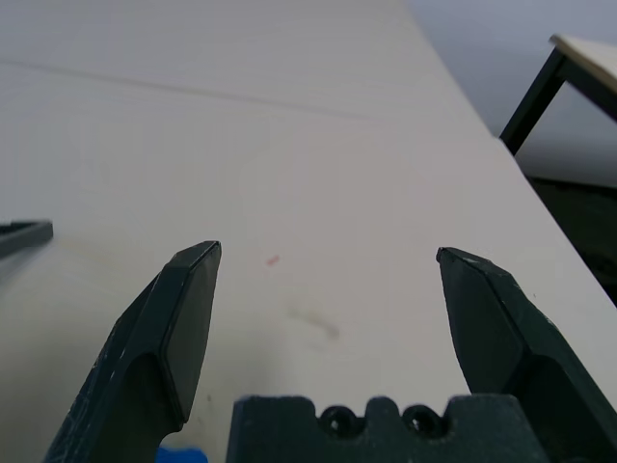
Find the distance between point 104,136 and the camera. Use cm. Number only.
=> 28.2
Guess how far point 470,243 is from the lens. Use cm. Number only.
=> 25.0
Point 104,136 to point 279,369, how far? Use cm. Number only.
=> 22.0
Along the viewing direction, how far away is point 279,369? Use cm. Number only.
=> 17.7
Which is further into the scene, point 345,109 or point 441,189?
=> point 345,109
